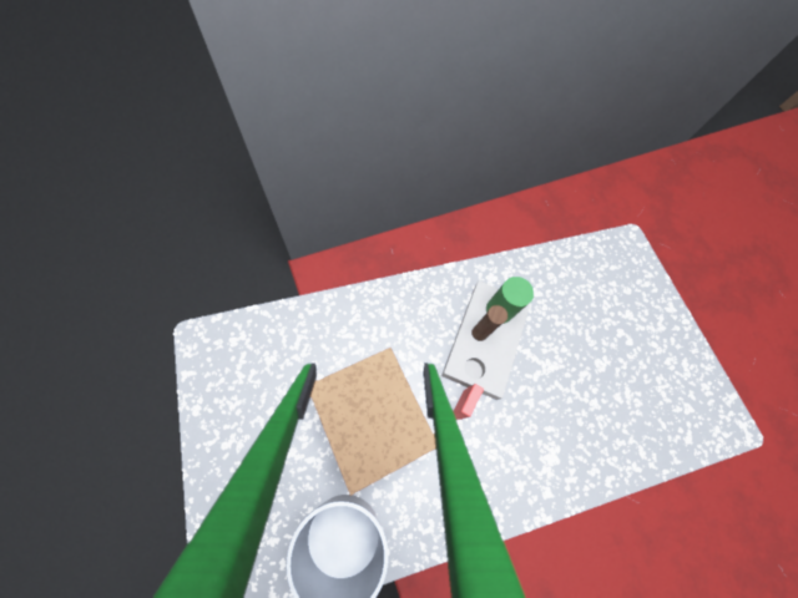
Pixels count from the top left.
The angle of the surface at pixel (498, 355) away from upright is 90°.
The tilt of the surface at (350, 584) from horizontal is 87°.
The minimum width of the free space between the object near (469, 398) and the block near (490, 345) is 5 mm.
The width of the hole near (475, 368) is 24 mm.
